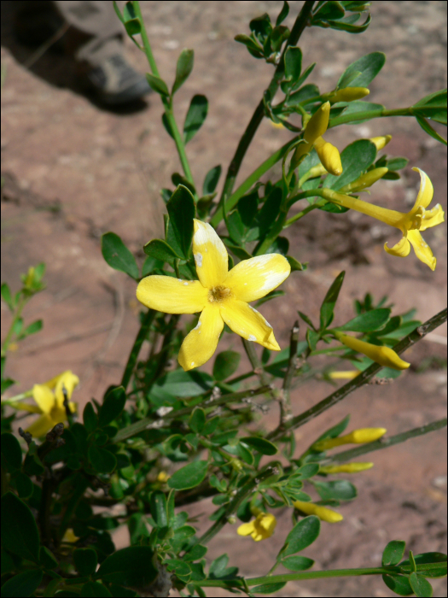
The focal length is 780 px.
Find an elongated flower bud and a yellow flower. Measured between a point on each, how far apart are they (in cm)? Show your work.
Elongated flower bud: pixel (374, 352), depth: about 17.0 cm
Yellow flower: pixel (217, 296), depth: about 16.0 cm
Gap across the image: about 3.6 cm
Depth gap = 17.0 - 16.0 = 1.0 cm
Distance = sqrt(gap across the image^2 + depth gap^2) = sqrt(3.6^2 + 1.0^2) = 3.7 cm
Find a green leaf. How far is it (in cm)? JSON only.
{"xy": [182, 218], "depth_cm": 15.5}
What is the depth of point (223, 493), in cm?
19.9
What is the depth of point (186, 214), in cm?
15.4
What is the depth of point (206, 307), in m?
0.157
